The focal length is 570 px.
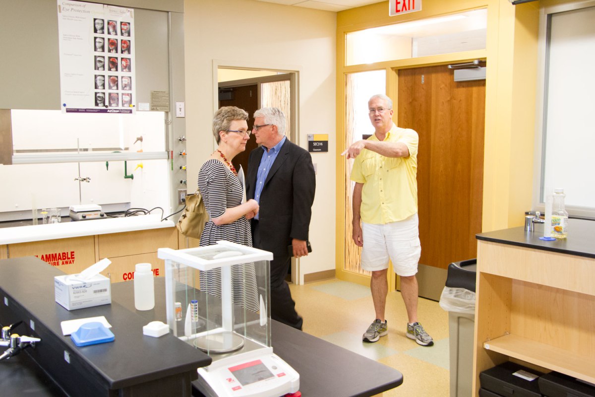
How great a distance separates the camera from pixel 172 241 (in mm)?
4320

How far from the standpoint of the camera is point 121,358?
1.41 meters

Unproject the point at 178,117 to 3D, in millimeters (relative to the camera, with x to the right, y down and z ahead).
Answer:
(-930, -631, 4434)

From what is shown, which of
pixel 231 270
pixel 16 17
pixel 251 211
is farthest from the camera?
pixel 16 17

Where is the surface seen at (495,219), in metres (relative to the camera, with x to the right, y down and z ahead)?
(1.48, 0.16, 4.23)

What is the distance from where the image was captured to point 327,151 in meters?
5.55

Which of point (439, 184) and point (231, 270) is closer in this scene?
point (231, 270)

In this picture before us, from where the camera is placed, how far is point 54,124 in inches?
165

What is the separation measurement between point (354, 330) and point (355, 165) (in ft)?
4.03

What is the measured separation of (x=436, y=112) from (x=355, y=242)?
143 centimetres

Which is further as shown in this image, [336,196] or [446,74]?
[336,196]

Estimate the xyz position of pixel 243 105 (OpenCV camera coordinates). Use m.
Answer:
(-0.59, -1.00, 6.11)

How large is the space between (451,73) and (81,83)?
2.85 meters

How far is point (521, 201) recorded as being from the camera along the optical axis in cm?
427

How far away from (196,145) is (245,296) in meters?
3.14

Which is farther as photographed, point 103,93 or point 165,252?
point 103,93

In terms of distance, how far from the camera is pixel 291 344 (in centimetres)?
194

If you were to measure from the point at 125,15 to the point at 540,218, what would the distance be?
10.3ft

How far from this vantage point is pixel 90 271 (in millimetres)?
1906

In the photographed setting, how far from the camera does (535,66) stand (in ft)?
13.9

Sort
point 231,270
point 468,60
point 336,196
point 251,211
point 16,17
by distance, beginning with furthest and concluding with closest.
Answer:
1. point 336,196
2. point 468,60
3. point 16,17
4. point 251,211
5. point 231,270

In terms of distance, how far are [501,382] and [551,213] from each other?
827mm

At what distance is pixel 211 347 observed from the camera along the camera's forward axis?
1.64 meters
